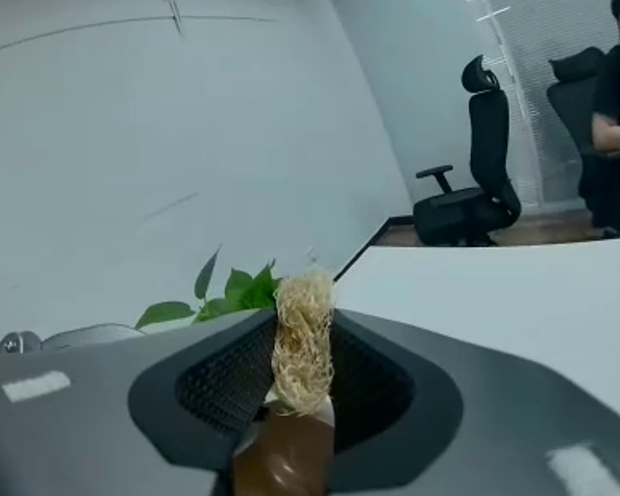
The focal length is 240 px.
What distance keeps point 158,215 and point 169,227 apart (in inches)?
3.00

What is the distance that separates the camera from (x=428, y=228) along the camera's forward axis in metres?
1.19

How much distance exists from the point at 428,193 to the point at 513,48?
1305 millimetres

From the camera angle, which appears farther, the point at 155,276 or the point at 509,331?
the point at 155,276

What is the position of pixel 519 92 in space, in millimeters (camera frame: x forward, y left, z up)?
(1087, -1415, 940)

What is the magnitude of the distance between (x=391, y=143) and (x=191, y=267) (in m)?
1.80

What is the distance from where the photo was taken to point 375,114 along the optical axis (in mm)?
1825

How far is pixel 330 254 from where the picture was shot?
1.77 metres

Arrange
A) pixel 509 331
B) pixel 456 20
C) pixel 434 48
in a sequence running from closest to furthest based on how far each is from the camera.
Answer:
pixel 509 331, pixel 456 20, pixel 434 48

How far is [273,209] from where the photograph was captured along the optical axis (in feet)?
4.78

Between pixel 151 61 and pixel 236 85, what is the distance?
522mm

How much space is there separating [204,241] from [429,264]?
3.503 ft

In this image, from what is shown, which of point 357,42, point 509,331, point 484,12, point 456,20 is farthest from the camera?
point 357,42

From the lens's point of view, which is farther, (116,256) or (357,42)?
(357,42)

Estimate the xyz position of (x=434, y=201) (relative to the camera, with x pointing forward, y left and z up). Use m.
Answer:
(1.030, -0.572, 0.195)

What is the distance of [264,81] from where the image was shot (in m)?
1.34

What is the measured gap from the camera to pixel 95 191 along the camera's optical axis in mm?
841

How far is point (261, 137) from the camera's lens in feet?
4.49

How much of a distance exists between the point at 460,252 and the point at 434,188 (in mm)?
1729

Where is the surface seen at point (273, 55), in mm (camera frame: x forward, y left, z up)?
(1372, 263, 1360)

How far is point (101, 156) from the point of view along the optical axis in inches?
32.91

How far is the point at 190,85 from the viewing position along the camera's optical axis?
105.2cm
